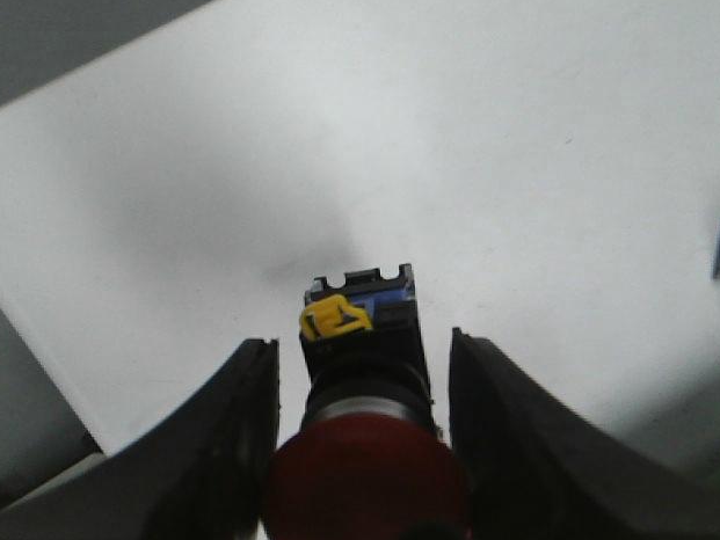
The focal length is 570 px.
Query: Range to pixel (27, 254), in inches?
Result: 8.0
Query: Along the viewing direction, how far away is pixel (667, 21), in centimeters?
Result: 22.6
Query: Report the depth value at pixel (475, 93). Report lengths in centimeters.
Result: 21.8
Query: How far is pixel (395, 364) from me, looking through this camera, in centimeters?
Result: 12.3
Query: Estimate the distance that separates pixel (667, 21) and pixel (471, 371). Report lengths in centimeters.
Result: 19.2
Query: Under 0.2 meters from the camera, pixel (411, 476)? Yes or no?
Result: Yes
